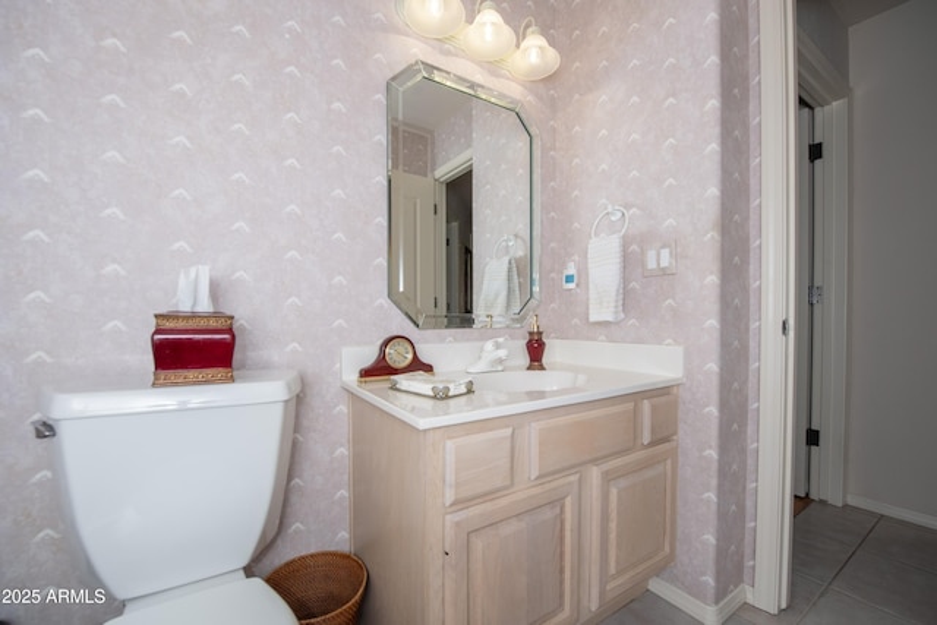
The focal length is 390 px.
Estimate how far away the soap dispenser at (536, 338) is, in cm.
155.2
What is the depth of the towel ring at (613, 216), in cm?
154.7
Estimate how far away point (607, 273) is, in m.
1.483
